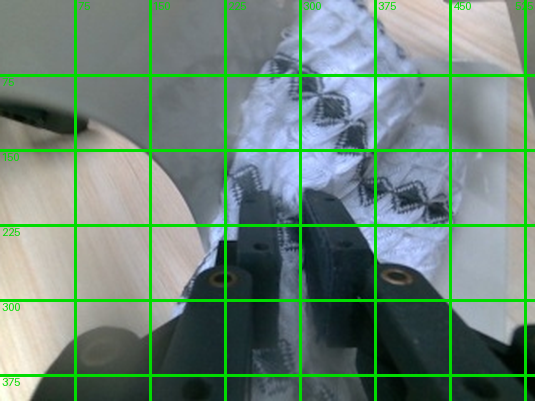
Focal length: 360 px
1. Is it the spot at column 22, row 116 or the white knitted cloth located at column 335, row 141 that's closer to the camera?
white knitted cloth located at column 335, row 141
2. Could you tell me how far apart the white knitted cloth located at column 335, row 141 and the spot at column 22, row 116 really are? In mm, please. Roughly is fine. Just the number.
137
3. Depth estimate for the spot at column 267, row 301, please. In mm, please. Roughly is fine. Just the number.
78
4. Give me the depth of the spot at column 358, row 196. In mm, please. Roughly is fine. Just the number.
117
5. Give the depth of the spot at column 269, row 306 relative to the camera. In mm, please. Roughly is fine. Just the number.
79
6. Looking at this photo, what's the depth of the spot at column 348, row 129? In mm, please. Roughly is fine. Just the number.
113
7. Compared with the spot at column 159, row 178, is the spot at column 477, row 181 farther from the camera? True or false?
False.
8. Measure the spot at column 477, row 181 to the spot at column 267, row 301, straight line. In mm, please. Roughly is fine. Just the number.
96
